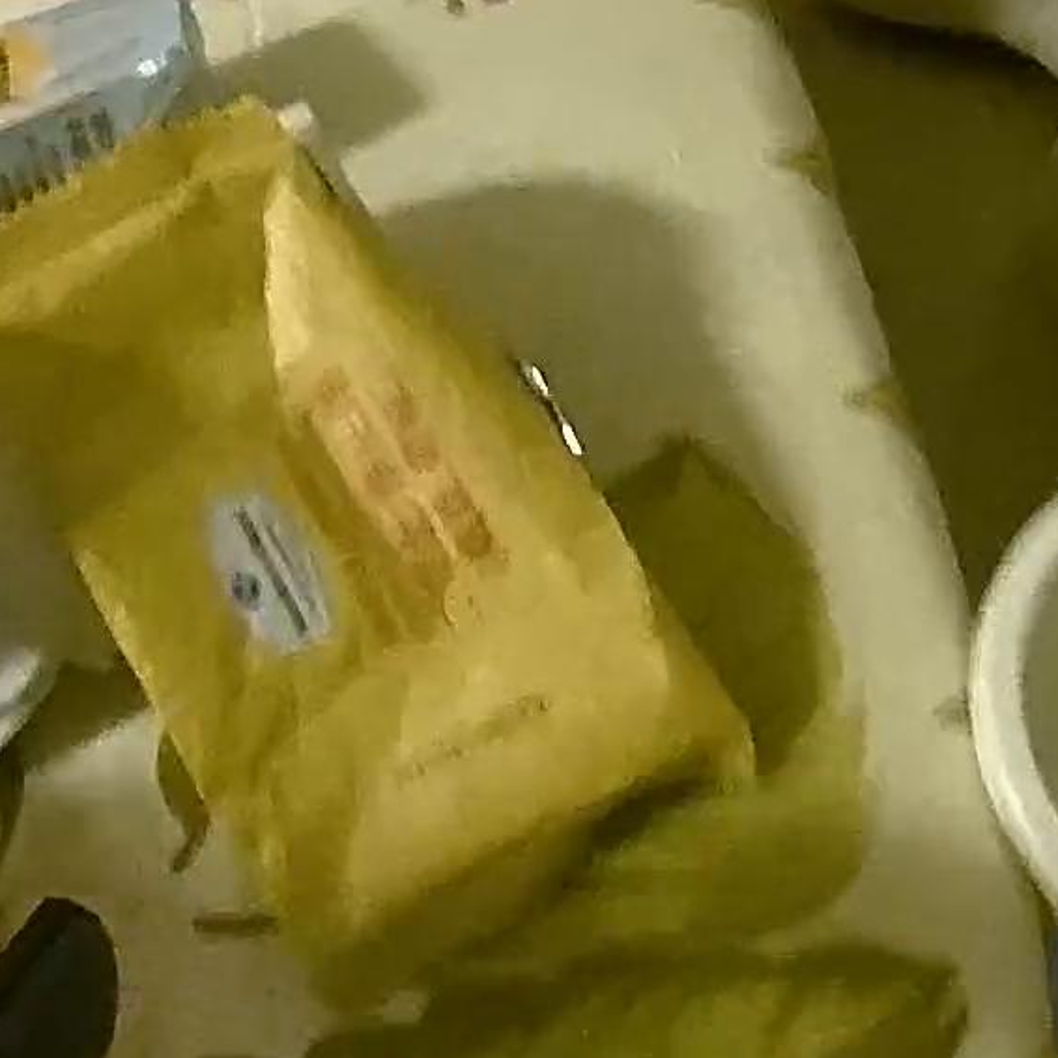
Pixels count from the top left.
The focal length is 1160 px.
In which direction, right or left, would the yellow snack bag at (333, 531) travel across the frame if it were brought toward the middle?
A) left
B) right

B)

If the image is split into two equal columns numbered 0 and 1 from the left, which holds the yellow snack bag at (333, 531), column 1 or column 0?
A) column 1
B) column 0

B)

